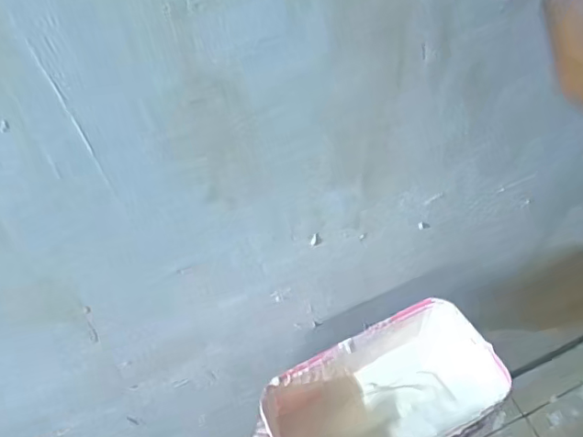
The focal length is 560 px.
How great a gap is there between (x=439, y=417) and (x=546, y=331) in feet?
3.100

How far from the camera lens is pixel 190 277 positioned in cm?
39.9

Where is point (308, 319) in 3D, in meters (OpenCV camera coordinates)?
(0.017, 0.095, 0.527)

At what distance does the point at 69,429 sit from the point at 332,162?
0.334m

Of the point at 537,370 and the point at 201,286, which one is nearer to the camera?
the point at 201,286

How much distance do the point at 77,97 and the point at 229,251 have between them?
0.159m

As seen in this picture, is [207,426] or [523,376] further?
[523,376]

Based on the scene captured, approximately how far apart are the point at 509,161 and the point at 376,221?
0.124 m

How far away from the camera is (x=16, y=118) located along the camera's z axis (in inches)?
9.94

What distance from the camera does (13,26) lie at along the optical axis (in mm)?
223

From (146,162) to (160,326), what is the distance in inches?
6.87

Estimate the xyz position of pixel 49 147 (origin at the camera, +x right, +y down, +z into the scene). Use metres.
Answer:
(-0.109, -0.032, 0.270)

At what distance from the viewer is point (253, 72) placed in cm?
28.2

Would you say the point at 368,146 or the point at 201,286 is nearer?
the point at 368,146

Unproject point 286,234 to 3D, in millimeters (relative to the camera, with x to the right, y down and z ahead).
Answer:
(-3, 12, 402)

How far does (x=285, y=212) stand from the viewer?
381 millimetres

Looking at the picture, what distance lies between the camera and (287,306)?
1.611ft

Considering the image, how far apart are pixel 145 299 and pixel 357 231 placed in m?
0.165

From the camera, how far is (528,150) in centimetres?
45.1

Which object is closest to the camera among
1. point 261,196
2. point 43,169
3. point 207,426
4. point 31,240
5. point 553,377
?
point 43,169

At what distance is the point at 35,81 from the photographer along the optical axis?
242 mm

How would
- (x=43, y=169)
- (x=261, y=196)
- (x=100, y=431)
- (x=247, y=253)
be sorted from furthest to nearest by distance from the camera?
1. (x=100, y=431)
2. (x=247, y=253)
3. (x=261, y=196)
4. (x=43, y=169)

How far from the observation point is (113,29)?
0.239 metres
